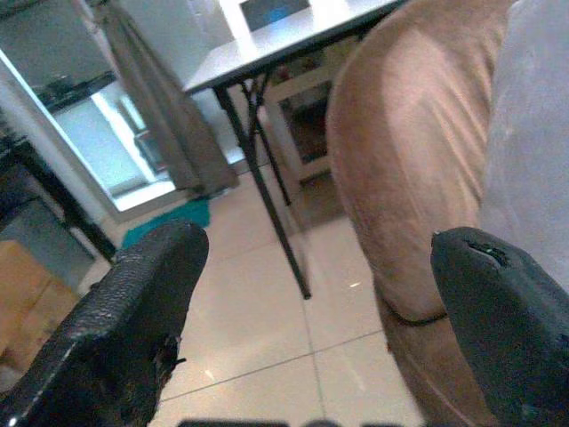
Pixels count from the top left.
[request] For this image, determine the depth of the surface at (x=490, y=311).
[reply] Roughly 74 millimetres.
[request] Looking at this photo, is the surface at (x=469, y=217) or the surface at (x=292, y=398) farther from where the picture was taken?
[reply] The surface at (x=292, y=398) is deeper.
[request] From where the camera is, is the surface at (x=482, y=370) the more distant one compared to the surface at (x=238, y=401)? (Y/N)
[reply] N
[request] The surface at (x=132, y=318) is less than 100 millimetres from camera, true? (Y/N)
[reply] Y
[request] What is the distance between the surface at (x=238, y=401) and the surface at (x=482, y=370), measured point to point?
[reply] It's about 972 millimetres.
